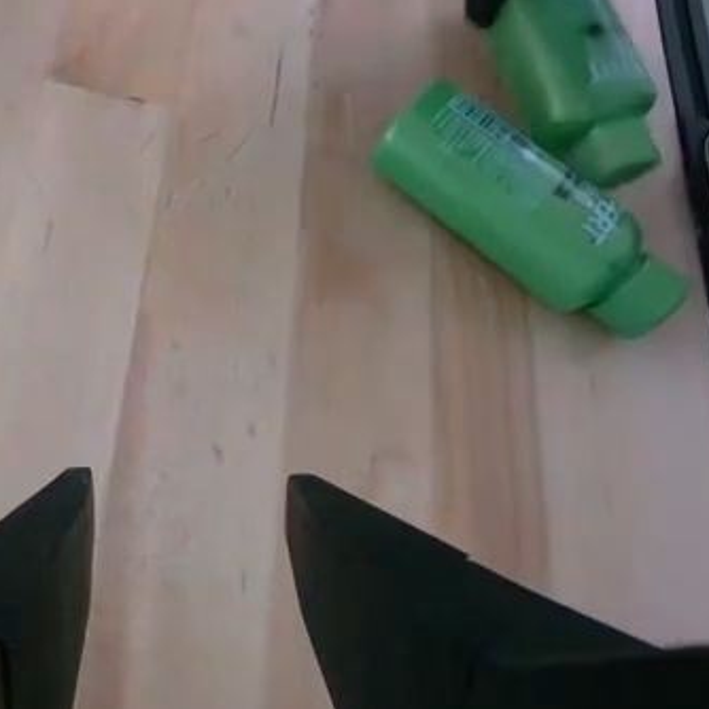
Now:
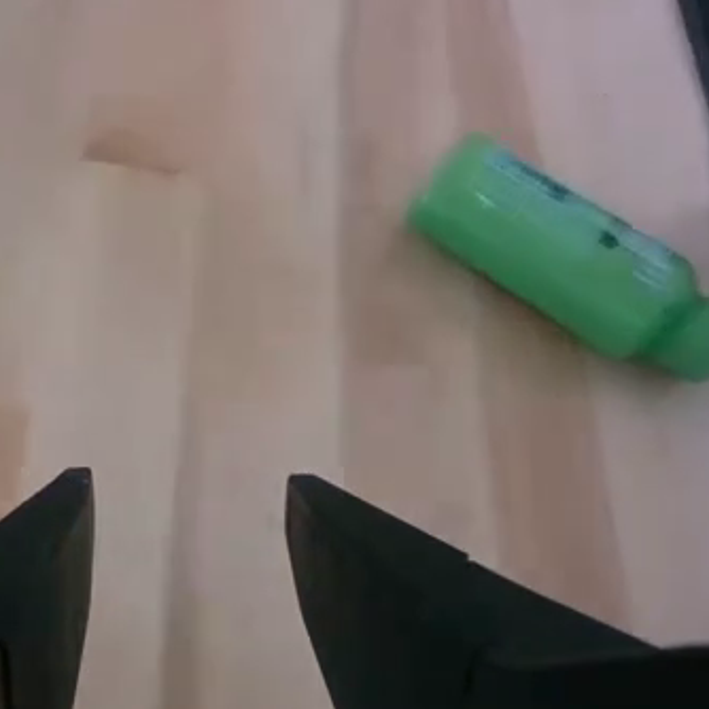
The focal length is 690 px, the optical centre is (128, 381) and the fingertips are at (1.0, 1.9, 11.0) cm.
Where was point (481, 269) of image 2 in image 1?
[437, 215]
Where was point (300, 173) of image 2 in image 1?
[270, 109]
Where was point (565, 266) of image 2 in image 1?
[517, 217]
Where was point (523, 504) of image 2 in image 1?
[459, 448]
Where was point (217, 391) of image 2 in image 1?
[171, 321]
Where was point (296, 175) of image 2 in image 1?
[265, 111]
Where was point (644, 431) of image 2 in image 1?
[579, 382]
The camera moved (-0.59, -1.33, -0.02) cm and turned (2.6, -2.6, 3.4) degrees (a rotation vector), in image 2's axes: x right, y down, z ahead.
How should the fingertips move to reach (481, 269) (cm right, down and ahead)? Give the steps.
In image 1: (437, 215)
Lens distortion: small
With the camera's turn undone = (437, 215) rotated by (-2.6, 2.6, -3.4) degrees = (462, 226)
Disparity in y = 226 − 269 = -43 px
Pixels from centre = 226 − 381 = -155 px
Depth = (focal length × move down − pixels from centre × move ahead) / disparity = (690 × (-1.33) − (-155) × (-0.02)) / (-43) = (-917.7 − 3.1) / (-43) = -920.8 / (-43) = 21.4 cm
Right of the camera = (x − centre x) × depth / focal length = (481 − 128) × 21.4 / 690 = 10.9 cm
Down from the camera = (y − centre y) × depth / focal length = (269 − 381) × 21.4 / 690 = -3.5 cm
Offset = (right, down, depth) − fingertips = (10.9, -3.5, 21.4) − (1.0, 1.9, 11.0) = (9.9, -5.4, 10.4) cm
Between the fingers? no
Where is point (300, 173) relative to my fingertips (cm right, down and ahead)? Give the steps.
In image 1: (270, 109)
Lens distortion: small
With the camera's turn undone = (270, 109) rotated by (-2.6, 2.6, -3.4) degrees = (285, 133)
Disparity in y = 133 − 173 = -40 px
Pixels from centre = 133 − 381 = -248 px
Depth = (focal length × move down − pixels from centre × move ahead) / disparity = (690 × (-1.33) − (-248) × (-0.02)) / (-40) = (-917.7 − 4.96) / (-40) = -922.66 / (-40) = 23.1 cm
Right of the camera = (x − centre x) × depth / focal length = (300 − 128) × 23.1 / 690 = 5.8 cm
Down from the camera = (y − centre y) × depth / focal length = (173 − 381) × 23.1 / 690 = -7.0 cm
Offset = (right, down, depth) − fingertips = (5.8, -7.0, 23.1) − (1.0, 1.9, 11.0) = (4.8, -8.9, 12.1) cm
Between the fingers? no
